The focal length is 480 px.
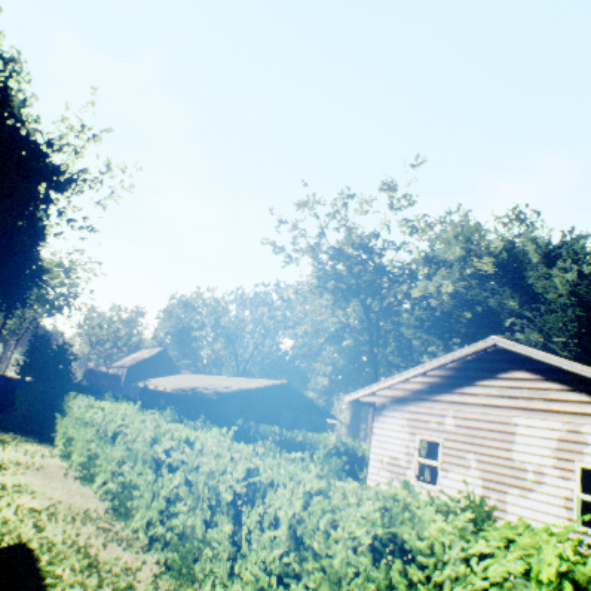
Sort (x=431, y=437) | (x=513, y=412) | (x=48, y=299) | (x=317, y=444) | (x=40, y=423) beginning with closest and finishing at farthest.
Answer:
(x=513, y=412) < (x=431, y=437) < (x=40, y=423) < (x=317, y=444) < (x=48, y=299)

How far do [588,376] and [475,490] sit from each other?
4593mm

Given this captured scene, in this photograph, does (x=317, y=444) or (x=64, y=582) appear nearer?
(x=64, y=582)

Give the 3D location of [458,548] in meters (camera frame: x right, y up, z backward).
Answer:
(1.41, -2.22, -4.41)

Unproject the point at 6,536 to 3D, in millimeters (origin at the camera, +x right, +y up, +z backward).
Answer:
(-5128, -4255, -8134)

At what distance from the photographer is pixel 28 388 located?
70.8ft

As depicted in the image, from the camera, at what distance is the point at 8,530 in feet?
27.1

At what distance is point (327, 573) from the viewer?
18.0 ft

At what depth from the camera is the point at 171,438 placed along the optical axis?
9.60 meters

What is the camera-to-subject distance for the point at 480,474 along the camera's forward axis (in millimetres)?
14774

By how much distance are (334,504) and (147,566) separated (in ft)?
15.2

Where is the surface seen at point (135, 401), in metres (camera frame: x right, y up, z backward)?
(-8.84, -5.78, -25.62)

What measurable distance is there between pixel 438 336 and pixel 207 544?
2758 inches

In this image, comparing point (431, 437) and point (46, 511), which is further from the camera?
point (431, 437)

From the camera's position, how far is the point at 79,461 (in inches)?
586

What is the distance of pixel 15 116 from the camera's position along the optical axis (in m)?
41.7

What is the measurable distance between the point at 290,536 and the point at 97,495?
870 centimetres

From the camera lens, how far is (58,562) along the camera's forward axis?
7377mm

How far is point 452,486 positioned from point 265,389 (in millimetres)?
24194

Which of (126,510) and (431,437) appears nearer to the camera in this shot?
(126,510)

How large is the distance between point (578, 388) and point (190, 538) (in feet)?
35.1

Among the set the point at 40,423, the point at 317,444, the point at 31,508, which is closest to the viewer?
the point at 31,508

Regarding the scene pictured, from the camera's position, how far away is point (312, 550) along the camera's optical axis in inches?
231
